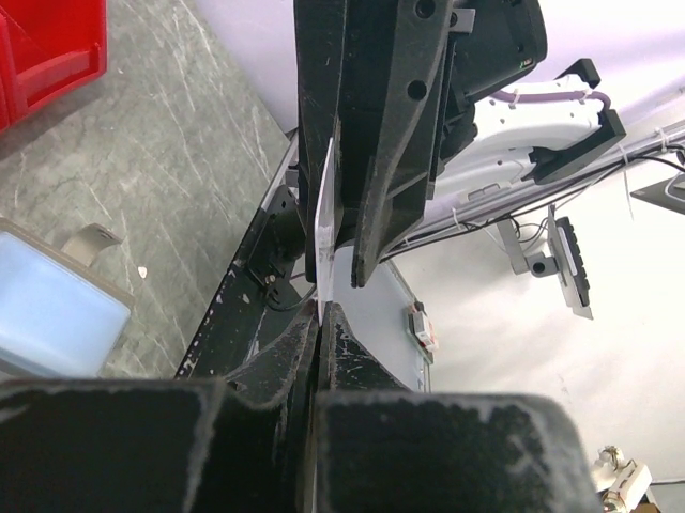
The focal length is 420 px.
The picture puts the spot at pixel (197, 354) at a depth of 37.7 cm.
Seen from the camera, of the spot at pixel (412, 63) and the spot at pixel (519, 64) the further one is the spot at pixel (519, 64).
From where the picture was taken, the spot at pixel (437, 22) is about 15.6 cm away.
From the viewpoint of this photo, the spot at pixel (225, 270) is 45.2 cm away.
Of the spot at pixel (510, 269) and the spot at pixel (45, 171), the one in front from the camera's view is the spot at pixel (45, 171).
